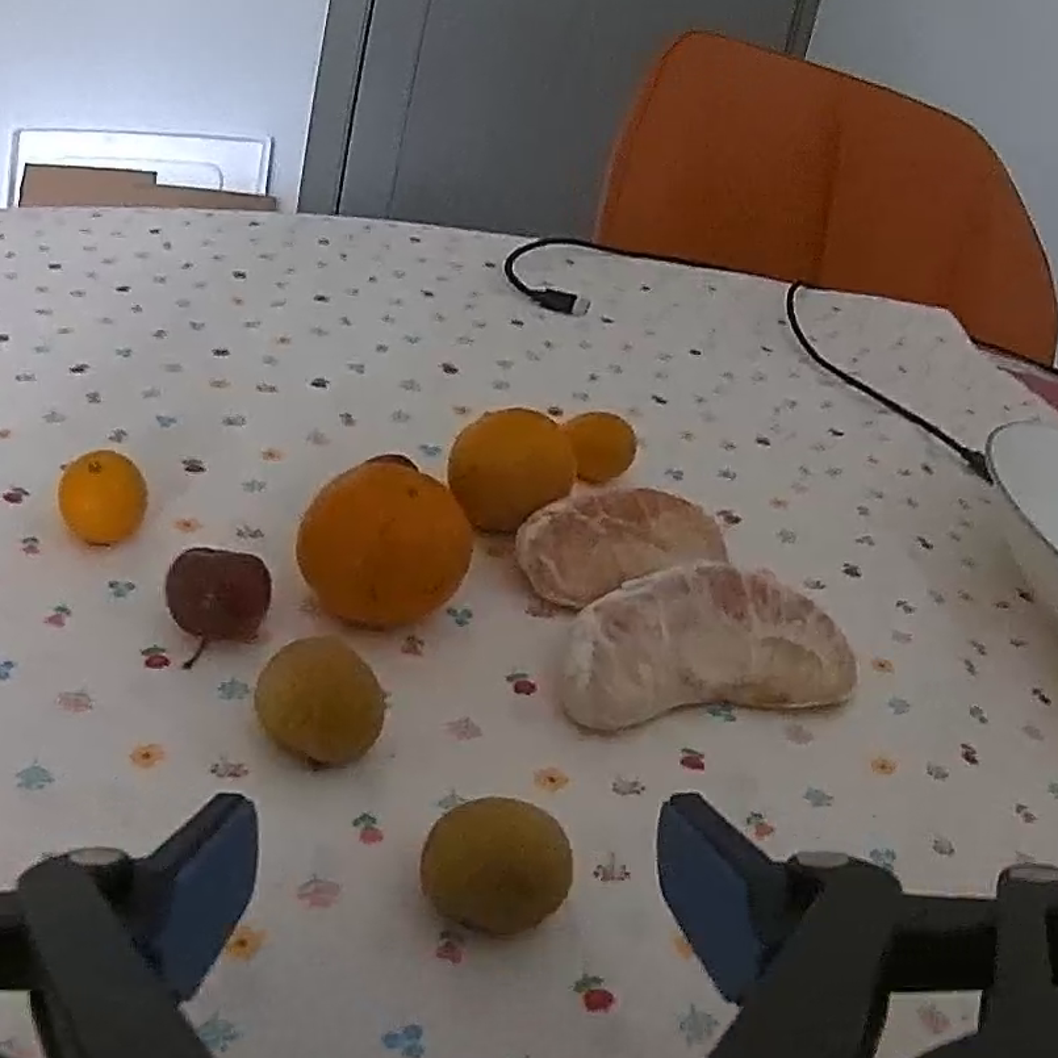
Would it be wrong to deny that the small green-yellow fruit at (x=498, y=868) is to the left of the small orange at (x=104, y=494), from the camera's perspective?
no
Which side of the small orange at (x=104, y=494) is the small green-yellow fruit at (x=498, y=868) on, right or left?
right
